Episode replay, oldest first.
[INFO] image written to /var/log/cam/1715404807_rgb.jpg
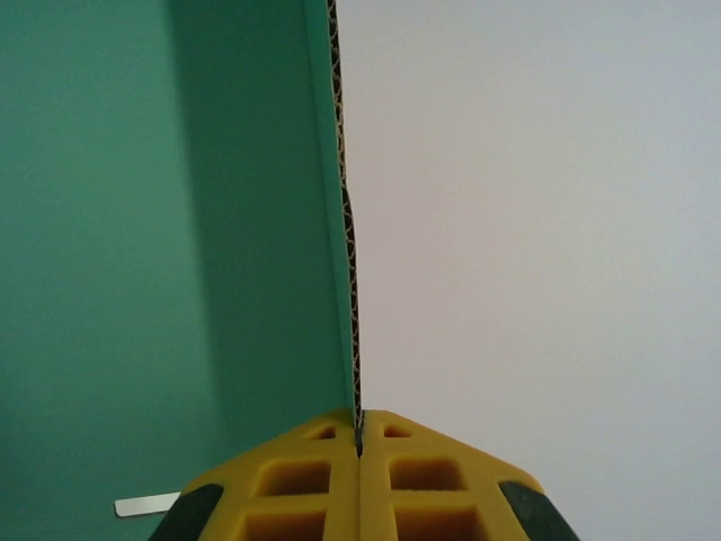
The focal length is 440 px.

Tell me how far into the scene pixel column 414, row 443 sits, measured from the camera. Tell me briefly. Maybe 7.6cm.
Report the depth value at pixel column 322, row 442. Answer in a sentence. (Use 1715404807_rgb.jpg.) It's roughly 7.6cm from the lens.
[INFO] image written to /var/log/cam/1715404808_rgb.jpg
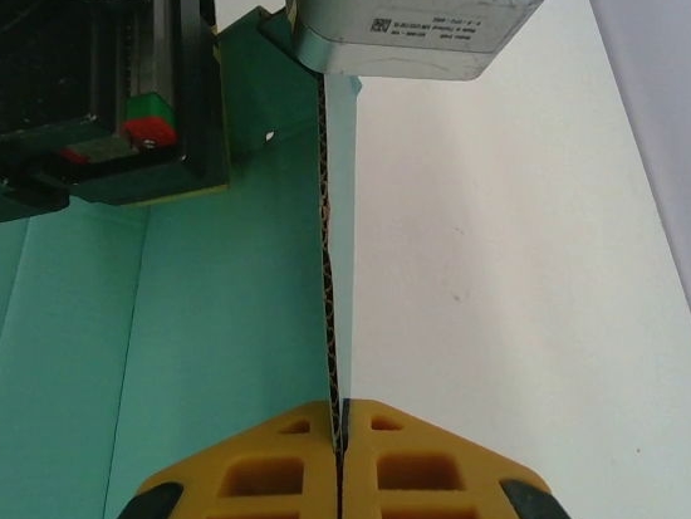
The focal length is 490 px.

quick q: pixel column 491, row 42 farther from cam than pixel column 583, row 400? no
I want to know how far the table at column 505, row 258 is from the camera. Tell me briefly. About 28.8cm from the camera.
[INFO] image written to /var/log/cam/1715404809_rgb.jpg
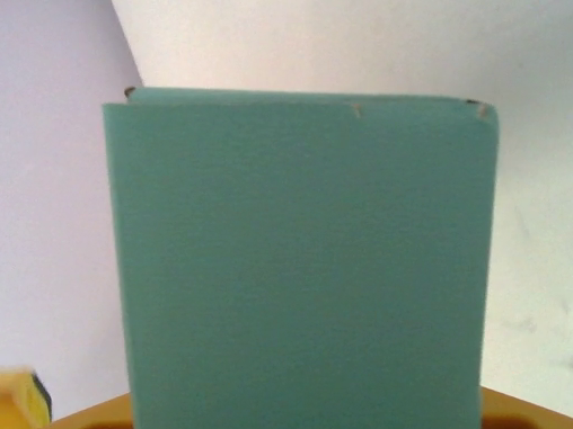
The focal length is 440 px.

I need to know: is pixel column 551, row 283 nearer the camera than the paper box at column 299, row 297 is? no
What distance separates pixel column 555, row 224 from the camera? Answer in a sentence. I'd say 15.8cm.
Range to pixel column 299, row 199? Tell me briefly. 5.1cm from the camera.
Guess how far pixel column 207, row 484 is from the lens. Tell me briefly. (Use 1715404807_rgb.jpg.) About 6.4cm from the camera.
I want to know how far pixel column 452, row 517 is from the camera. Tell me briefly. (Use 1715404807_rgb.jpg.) Maybe 6.0cm.
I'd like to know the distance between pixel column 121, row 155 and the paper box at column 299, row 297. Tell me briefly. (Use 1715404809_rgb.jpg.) Roughly 2.6cm in a straight line.
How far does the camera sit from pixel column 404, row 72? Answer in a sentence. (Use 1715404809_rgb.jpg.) The depth is 19.9cm.
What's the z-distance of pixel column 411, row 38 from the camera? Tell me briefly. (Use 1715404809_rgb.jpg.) Approximately 18.9cm.
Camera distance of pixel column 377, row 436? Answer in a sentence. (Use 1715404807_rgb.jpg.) The camera is 7.8cm from pixel column 377, row 436.
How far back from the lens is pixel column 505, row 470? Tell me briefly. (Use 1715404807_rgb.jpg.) Somewhere near 6.7cm.
